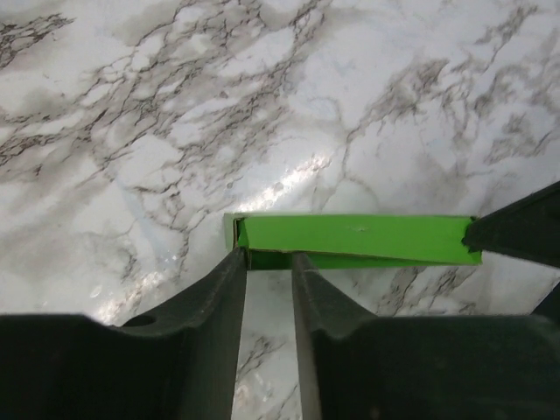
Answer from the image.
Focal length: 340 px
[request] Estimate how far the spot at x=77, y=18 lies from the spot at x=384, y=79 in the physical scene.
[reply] approx. 239 millimeters
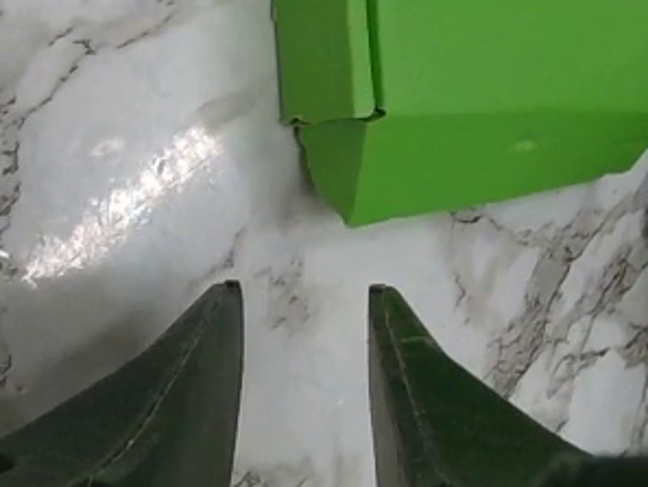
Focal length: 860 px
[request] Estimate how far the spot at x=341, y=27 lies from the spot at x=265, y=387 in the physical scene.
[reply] approx. 75 millimeters
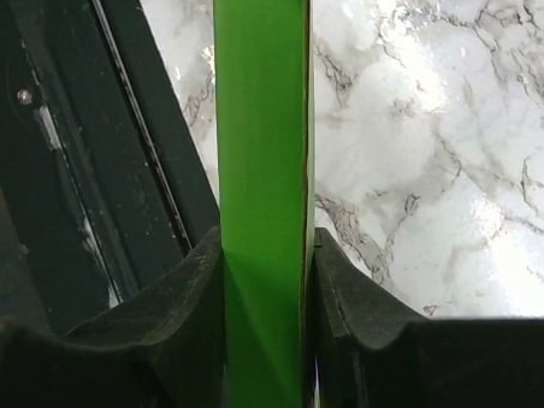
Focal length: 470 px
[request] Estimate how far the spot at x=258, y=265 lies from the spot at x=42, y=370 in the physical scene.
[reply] approx. 83 millimeters
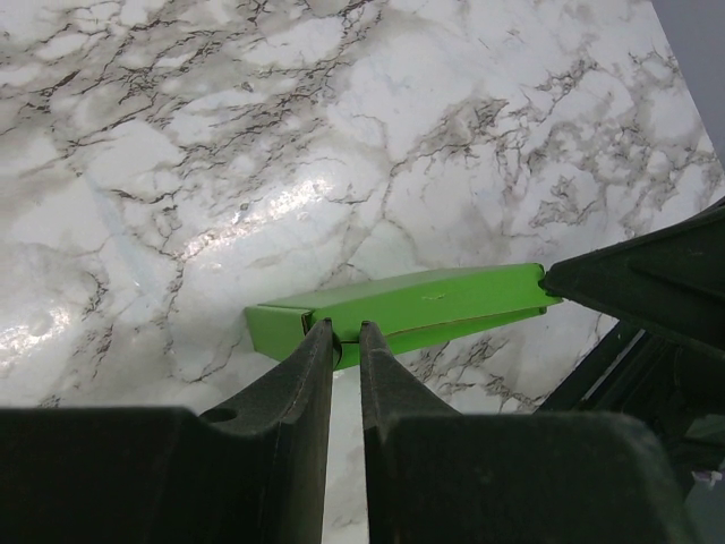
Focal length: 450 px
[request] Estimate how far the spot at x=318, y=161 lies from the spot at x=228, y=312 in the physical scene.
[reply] approx. 103 millimeters
